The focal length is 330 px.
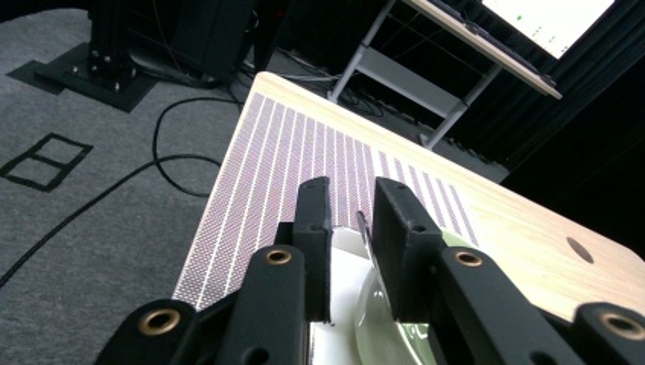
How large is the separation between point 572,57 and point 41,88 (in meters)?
2.823

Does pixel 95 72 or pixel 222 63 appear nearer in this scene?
pixel 95 72

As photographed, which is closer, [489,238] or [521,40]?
[489,238]

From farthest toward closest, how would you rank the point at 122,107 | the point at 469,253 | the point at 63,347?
the point at 122,107 → the point at 63,347 → the point at 469,253

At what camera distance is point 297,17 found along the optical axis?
83.25 inches

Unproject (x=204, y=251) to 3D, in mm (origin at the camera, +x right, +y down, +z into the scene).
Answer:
(-74, 43, 206)

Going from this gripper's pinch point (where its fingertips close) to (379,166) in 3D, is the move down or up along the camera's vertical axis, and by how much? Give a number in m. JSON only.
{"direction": "up", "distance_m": 0.027}

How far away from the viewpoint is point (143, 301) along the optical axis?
793 millimetres

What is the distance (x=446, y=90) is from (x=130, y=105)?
74.68 inches

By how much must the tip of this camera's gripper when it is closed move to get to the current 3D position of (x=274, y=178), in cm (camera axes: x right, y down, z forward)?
(-5.1, -1.1, 17.2)

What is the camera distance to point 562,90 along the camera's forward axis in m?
2.282

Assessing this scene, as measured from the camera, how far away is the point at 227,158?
274 mm

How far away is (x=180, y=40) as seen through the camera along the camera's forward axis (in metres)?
1.370

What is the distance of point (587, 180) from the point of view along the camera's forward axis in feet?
4.894

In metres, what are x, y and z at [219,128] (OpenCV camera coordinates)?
(-0.431, -0.228, 1.383)

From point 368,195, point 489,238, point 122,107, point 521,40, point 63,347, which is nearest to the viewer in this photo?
point 368,195

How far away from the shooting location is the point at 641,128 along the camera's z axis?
53.57 inches

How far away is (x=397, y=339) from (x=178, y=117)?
134.5cm

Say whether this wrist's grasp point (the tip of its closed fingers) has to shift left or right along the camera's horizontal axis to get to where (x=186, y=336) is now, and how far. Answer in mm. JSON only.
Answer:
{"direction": "left", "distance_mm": 31}

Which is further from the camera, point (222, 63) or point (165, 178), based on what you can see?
point (222, 63)

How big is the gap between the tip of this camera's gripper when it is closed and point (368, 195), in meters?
0.227

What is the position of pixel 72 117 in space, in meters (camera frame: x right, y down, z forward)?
(-0.812, -0.211, 1.062)

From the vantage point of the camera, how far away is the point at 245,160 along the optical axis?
28.4 centimetres

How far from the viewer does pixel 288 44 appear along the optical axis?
2237 mm

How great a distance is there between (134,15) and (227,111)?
0.505 m

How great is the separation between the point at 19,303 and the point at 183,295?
2.541ft

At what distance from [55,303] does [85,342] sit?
0.114 meters
